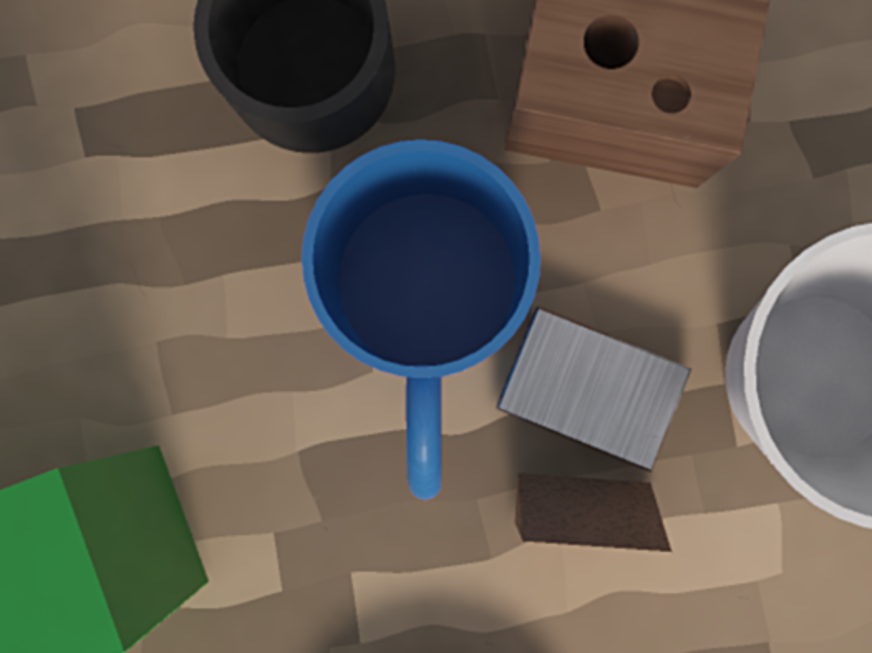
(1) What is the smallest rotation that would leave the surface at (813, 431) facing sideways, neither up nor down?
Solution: 90°
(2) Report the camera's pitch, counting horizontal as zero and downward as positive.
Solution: 88°
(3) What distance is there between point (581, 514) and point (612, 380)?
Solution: 4.8 centimetres
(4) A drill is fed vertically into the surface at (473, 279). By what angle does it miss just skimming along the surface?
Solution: 90°
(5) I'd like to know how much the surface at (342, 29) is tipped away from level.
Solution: 0°
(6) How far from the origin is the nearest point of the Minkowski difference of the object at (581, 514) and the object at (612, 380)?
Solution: 0.4 centimetres
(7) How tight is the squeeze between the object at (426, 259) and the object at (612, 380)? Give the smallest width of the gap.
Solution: 0.5 centimetres
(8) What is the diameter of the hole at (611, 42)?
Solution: 1.6 centimetres
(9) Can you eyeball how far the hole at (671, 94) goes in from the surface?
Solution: 0.6 centimetres
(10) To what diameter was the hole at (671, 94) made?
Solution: 1.2 centimetres
